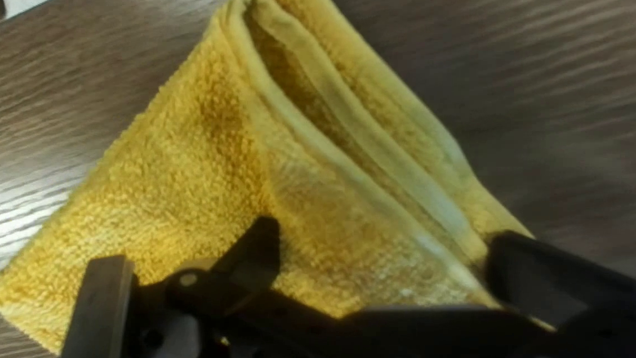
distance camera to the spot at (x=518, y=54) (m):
0.123
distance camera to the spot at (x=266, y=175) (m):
0.134
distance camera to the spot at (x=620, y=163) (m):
0.130
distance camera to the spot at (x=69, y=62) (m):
0.143
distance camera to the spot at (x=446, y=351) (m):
0.079
